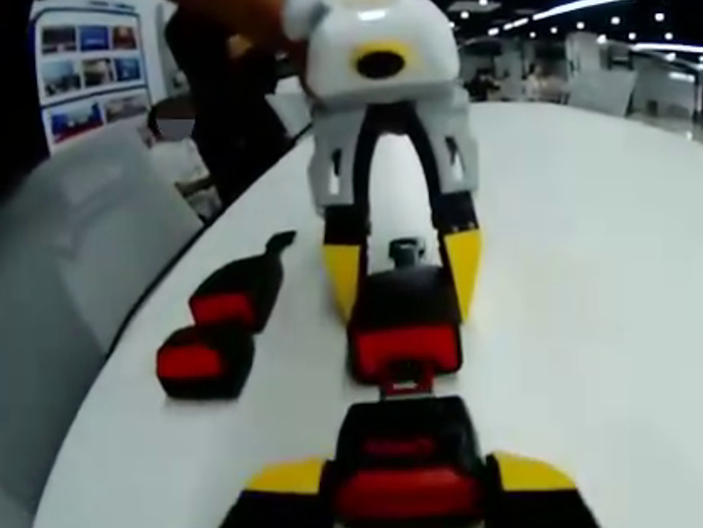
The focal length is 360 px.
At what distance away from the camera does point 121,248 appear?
317 mm

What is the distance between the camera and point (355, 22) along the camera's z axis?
0.12 meters

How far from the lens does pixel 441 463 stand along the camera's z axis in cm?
9.4

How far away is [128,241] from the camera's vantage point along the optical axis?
0.33 metres

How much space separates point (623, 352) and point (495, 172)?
13.58 inches

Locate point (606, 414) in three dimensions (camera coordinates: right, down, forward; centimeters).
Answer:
(10.8, 6.2, 11.3)

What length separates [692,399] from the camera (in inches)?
3.90

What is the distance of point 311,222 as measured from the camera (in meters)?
0.38

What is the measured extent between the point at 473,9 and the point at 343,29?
6478 millimetres

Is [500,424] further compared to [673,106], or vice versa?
[673,106]

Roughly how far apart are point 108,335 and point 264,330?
17.4 cm

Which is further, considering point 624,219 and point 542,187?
point 542,187

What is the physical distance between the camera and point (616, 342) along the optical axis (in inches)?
5.75

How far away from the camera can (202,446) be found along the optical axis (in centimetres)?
14.6

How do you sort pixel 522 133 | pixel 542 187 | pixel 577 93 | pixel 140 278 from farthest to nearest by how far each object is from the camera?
pixel 577 93 → pixel 522 133 → pixel 542 187 → pixel 140 278

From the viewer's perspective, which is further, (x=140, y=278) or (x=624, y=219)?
(x=140, y=278)

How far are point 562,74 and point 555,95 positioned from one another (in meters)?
0.42

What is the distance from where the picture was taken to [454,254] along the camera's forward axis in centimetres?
17.8

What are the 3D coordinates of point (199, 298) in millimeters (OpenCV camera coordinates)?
(-96, 19, 209)

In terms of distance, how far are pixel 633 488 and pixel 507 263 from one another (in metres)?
0.17

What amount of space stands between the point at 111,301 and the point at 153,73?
93.08 inches

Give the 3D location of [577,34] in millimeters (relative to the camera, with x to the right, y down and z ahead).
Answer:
(3532, -4047, 4134)

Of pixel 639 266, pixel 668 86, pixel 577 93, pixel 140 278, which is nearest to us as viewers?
pixel 639 266
